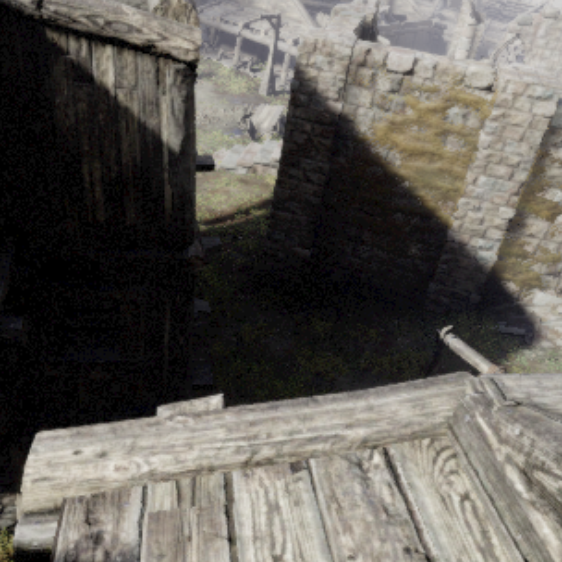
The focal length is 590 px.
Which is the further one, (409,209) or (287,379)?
(409,209)

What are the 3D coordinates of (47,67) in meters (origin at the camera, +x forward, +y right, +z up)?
(5.93, -2.48, 2.26)

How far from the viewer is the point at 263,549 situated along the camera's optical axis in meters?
2.73

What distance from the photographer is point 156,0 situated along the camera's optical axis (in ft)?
19.7

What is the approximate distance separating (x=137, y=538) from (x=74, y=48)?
5.00 m

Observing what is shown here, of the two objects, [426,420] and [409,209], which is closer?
[426,420]

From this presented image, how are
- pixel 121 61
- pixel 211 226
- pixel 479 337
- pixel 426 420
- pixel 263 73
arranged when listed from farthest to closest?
pixel 263 73, pixel 211 226, pixel 479 337, pixel 121 61, pixel 426 420

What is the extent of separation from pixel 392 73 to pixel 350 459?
41.6ft

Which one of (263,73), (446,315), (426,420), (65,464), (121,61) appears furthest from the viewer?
(263,73)

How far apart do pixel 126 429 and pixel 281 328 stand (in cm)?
1327

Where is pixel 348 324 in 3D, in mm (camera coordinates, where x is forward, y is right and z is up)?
(16370, 1774, -1115)

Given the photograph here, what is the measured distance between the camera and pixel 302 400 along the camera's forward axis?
3375mm

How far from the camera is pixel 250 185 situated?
80.6 feet

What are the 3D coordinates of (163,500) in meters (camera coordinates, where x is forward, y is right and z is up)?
(3.00, -0.60, -1.08)

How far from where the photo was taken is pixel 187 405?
11.9ft

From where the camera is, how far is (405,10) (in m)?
47.1

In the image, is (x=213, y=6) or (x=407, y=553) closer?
(x=407, y=553)

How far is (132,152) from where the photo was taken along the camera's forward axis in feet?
21.5

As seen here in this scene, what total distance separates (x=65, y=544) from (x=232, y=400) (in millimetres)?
10753

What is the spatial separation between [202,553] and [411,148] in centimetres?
1356

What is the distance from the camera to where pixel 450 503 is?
290 centimetres

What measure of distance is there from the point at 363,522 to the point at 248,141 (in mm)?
27098

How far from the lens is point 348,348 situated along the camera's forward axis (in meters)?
15.7
